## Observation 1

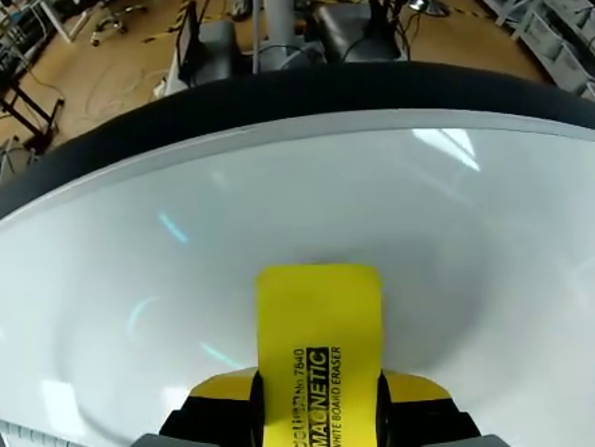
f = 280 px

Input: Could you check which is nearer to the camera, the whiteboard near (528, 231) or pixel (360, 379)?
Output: pixel (360, 379)
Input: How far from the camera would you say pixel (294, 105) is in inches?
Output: about 6.7 in
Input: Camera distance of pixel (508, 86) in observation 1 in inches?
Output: about 7.0 in
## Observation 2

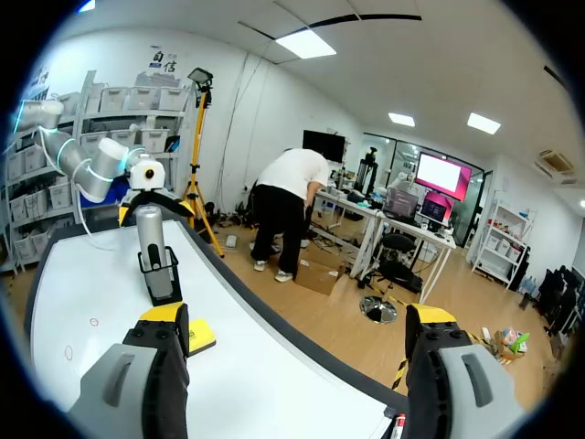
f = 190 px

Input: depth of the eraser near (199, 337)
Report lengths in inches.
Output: about 9.6 in
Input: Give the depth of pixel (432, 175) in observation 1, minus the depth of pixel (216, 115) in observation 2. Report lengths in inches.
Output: -78.9 in
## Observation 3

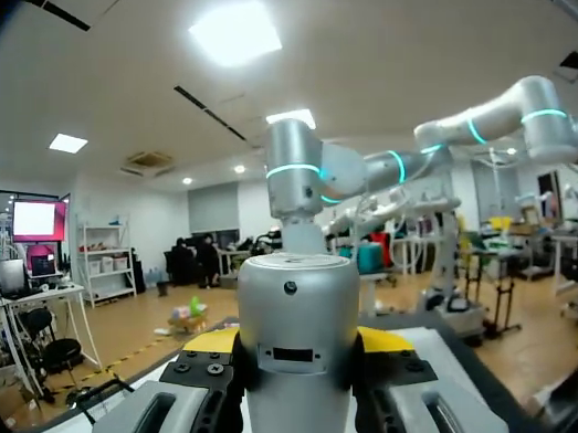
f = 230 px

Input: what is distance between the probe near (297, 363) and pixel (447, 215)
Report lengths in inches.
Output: about 86.2 in
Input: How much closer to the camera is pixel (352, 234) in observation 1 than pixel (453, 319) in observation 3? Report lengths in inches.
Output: 46.9 in
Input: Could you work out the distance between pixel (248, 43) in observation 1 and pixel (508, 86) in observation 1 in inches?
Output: about 49.3 in
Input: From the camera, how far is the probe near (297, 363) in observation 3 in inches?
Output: about 2.8 in
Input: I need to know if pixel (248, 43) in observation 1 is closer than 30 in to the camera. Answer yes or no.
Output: no
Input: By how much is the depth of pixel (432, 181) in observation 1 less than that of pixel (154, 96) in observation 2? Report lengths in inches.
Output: 40.9 in
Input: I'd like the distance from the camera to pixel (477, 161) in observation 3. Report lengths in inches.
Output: about 139.1 in
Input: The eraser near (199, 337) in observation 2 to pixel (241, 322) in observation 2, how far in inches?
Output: about 3.9 in
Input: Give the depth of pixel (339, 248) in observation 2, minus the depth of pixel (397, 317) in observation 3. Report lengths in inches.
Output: 77.9 in
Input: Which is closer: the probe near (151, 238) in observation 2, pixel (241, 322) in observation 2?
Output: the probe near (151, 238) in observation 2
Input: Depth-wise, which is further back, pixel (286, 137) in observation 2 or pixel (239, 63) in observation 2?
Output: pixel (286, 137) in observation 2
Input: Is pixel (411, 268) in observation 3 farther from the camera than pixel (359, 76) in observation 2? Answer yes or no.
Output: yes
